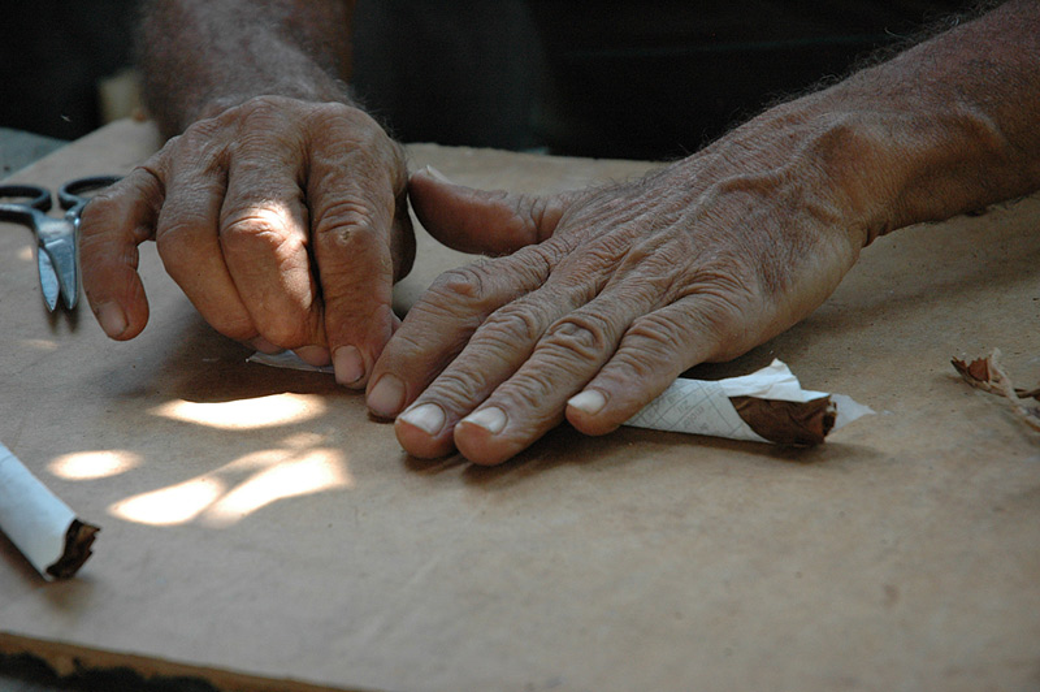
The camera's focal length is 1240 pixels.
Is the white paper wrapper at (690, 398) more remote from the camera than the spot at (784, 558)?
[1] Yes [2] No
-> [1]
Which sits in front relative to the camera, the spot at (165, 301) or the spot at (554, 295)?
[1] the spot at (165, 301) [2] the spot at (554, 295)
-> [2]
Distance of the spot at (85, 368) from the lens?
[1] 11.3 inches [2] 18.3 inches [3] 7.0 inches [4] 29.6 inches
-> [2]
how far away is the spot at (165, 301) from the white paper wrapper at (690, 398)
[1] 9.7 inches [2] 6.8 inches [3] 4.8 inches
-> [1]
